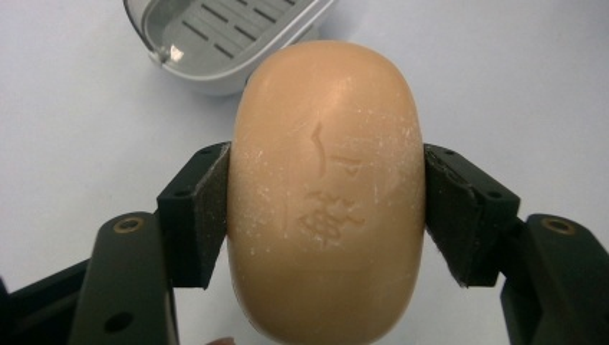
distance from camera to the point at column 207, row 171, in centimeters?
8.3 centimeters
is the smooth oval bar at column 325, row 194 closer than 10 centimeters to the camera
yes
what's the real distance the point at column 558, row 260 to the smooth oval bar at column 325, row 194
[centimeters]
5.0 centimeters
